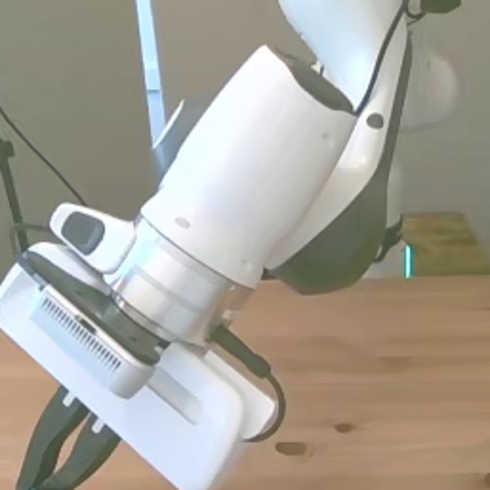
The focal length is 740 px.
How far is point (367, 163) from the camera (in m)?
0.56
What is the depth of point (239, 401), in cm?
43.8
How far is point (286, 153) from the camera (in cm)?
41.3
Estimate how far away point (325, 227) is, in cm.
51.7
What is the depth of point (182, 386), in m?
0.45
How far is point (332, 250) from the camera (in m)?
0.52
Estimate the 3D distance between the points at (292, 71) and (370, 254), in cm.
16.7
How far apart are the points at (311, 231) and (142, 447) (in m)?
0.19
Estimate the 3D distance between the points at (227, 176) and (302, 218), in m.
0.06
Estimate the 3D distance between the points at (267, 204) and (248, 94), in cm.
6.2
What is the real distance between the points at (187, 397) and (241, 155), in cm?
14.7
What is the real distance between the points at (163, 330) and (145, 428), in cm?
6.1
